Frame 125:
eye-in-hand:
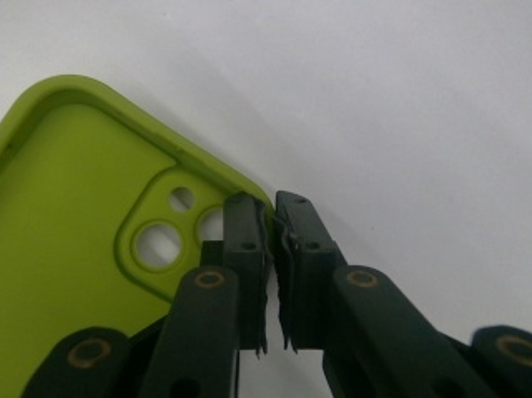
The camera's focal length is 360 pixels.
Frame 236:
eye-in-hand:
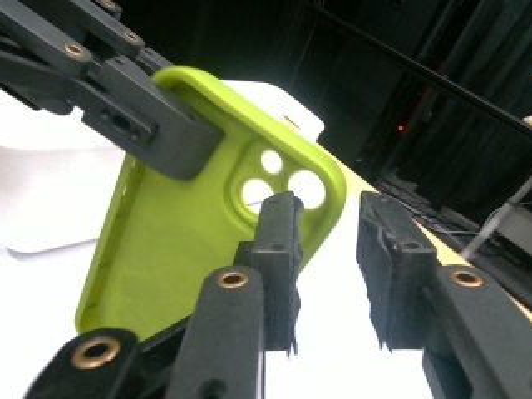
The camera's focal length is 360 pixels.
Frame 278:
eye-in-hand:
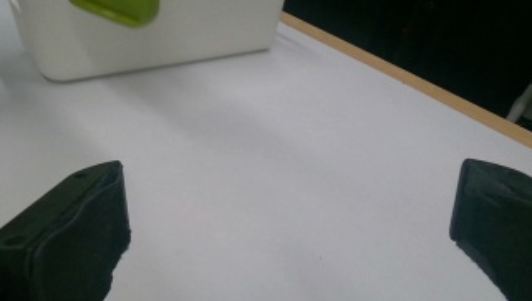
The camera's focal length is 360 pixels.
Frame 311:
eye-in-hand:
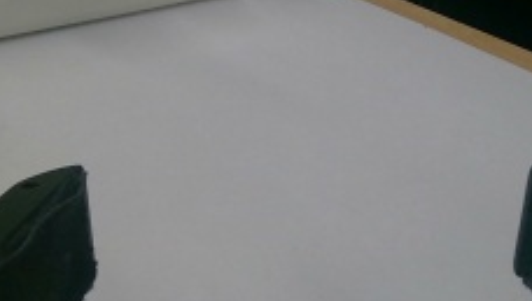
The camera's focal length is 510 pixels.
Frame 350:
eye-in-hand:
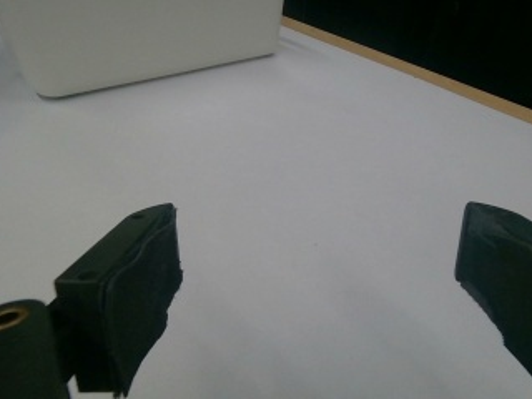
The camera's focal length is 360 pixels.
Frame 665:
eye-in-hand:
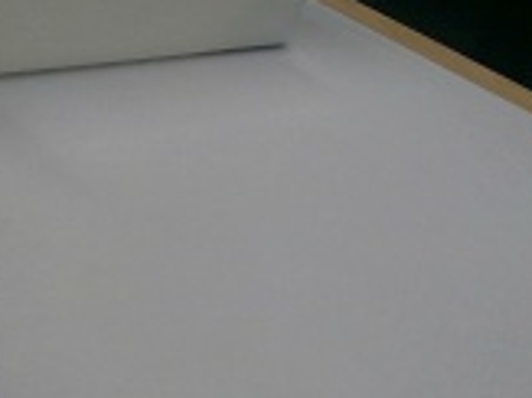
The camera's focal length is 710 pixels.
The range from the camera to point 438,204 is 35 cm.
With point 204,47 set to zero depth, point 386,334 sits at -17 cm.
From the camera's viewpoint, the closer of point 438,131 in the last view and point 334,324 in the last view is point 334,324 in the last view.
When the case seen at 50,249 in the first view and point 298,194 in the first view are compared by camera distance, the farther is point 298,194 in the first view.
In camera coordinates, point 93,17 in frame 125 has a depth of 12 cm.
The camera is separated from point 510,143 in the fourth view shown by 32 cm.
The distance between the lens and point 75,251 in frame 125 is 8 cm.
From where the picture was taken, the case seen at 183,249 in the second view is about 13 cm away.
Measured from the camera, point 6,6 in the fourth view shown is 33 cm away.
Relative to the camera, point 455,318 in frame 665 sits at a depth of 28 cm.
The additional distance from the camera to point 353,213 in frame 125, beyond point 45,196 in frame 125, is 4 cm.
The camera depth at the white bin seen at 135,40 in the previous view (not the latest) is 33 cm.
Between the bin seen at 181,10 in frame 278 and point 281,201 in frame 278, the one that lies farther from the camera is the bin seen at 181,10 in frame 278.
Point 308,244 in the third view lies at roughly 22 cm from the camera.
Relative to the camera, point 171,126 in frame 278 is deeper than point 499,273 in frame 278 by 21 cm.
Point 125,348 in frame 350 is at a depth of 7 cm.
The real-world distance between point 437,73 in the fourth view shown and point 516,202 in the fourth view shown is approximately 14 cm.
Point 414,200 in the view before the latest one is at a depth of 25 cm.
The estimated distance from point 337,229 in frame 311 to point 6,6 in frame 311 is 26 cm.
